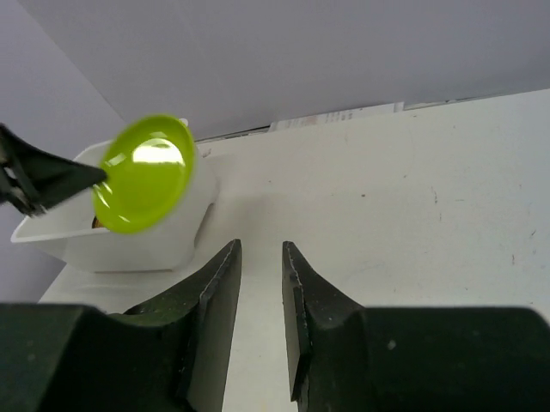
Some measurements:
Estimate depth: the green plate at pixel (148, 163). Give it in m. 0.417 meters.
For the green plate at pixel (148, 163), what's the left/right correction for the gripper (m)? Left by 0.153 meters.
